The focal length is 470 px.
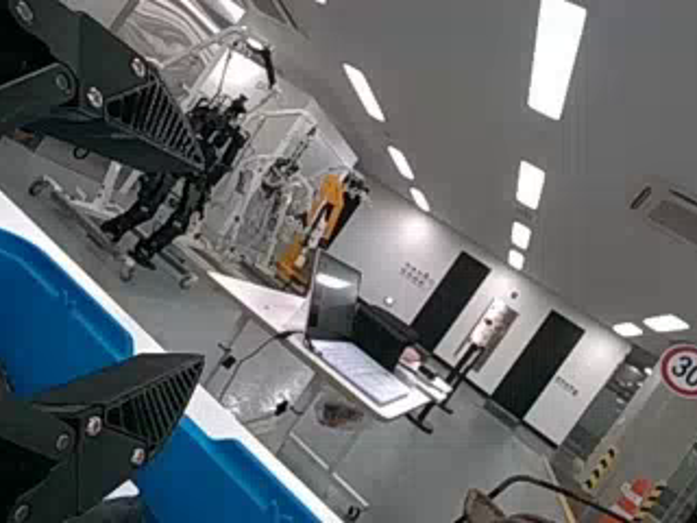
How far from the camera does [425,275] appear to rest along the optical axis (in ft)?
25.374

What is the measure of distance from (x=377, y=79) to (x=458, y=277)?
3740 millimetres

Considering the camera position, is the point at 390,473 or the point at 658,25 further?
the point at 390,473

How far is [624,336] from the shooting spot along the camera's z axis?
311.58 inches

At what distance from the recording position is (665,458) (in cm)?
640.3

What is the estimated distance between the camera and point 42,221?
9.460 feet

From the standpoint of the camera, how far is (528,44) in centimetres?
310.0

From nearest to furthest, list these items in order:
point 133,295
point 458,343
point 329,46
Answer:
1. point 133,295
2. point 329,46
3. point 458,343

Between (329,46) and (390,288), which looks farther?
(390,288)

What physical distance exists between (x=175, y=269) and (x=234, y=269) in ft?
4.199

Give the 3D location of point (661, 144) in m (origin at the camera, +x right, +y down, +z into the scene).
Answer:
(2.116, -0.789, 3.112)

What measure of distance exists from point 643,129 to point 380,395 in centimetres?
299.5

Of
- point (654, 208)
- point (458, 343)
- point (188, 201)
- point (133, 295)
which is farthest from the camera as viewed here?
point (458, 343)

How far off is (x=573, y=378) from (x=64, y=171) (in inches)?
302.40

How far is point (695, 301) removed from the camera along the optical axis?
16.385ft

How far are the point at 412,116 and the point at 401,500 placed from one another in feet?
13.977

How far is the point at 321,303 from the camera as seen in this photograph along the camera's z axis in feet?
4.004

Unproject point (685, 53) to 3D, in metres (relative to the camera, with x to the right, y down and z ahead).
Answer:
(1.727, -1.068, 2.350)

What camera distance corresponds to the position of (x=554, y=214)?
545.3cm

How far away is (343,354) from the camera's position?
1.267 metres

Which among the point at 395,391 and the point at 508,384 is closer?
the point at 395,391

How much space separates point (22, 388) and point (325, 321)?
39.19 inches

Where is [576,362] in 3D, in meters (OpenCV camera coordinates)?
(3.812, 1.700, 7.782)
